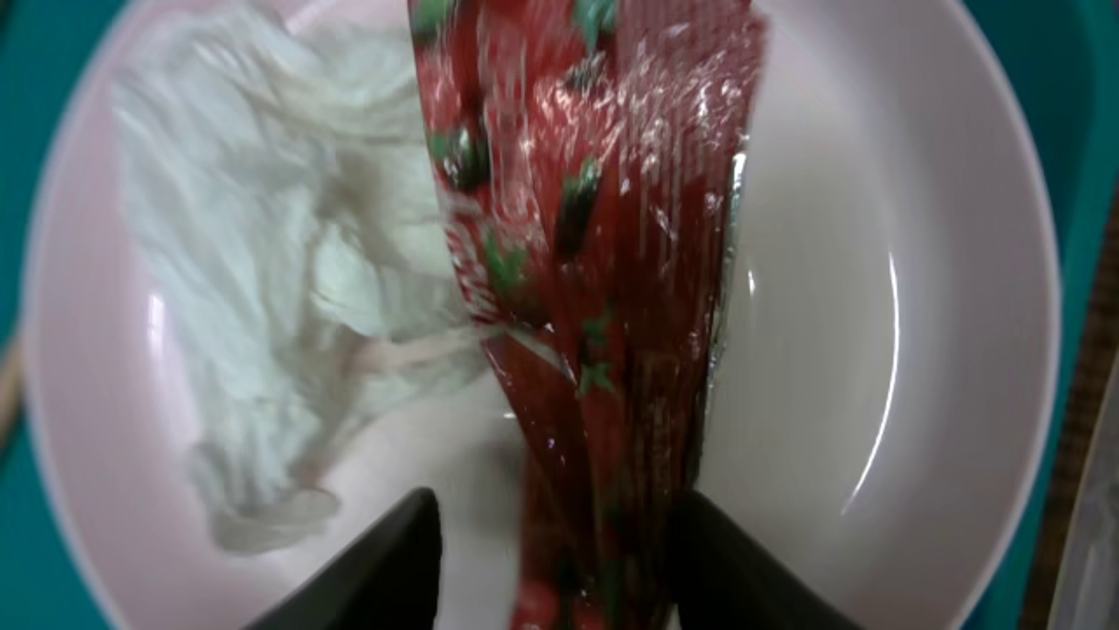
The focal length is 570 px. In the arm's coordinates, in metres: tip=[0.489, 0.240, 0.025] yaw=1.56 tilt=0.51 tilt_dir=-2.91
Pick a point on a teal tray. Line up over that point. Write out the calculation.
Teal tray: pixel (1055, 37)
Where the gripper would land: (556, 514)
Gap right in the picture: about 0.086 m
Gap up in the picture: about 0.084 m
Picture right, in the arm's axes = (cos(yaw), sin(yaw)) = (cos(1.56), sin(1.56)) = (0.011, 1.000)
Picture up, in the arm's axes = (-sin(yaw), cos(yaw)) = (-1.000, 0.011)
Move = gap right * picture right + gap up * picture up = 0.086 * (0.011, 1.000) + 0.084 * (-1.000, 0.011) = (-0.083, 0.087) m
Target = tip + move = (0.489, 0.240) + (-0.083, 0.087) = (0.406, 0.327) m
Distance to move = sqrt((-0.083)^2 + 0.087^2) = 0.120 m
Already lined up (within 0.02 m)? 0.120 >= 0.02, so no
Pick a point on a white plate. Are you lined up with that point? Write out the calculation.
White plate: pixel (883, 403)
Where the gripper would land: (556, 514)
Gap right in the picture: about 0.057 m
Gap up in the picture: about 0.020 m
Picture right, in the arm's axes = (cos(yaw), sin(yaw)) = (cos(1.56), sin(1.56)) = (0.011, 1.000)
Picture up, in the arm's axes = (-sin(yaw), cos(yaw)) = (-1.000, 0.011)
Move = gap right * picture right + gap up * picture up = 0.057 * (0.011, 1.000) + 0.020 * (-1.000, 0.011) = (-0.019, 0.057) m
Target = tip + move = (0.489, 0.240) + (-0.019, 0.057) = (0.470, 0.297) m
Distance to move = sqrt((-0.019)^2 + 0.057^2) = 0.060 m
Lined up (within 0.02 m)? 0.060 >= 0.02, so no
